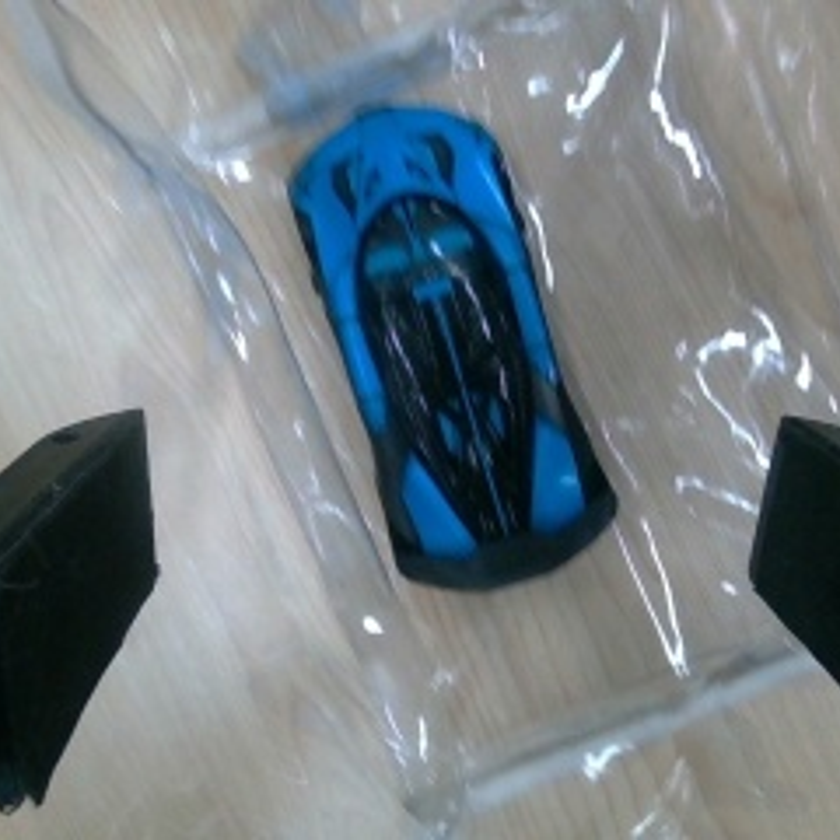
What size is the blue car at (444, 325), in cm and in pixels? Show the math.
Real size ≈ 14.9 cm
Opposite edges: (379, 109), (520, 578)
Size in the image = √((520 - 379)² + (578 - 109)²) = 490 px
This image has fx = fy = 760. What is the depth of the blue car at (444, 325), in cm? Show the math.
Distance from the camera = focal length · real size / size in the image = 760 · 14.9 / 490 = 23.1 cm
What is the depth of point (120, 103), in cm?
25.3
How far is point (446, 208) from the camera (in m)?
0.229
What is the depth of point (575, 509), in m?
0.229
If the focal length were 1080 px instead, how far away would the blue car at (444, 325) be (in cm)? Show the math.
Distance from the camera = focal length · real size / size in the image = 1080 · 14.9 / 490 = 32.8 cm
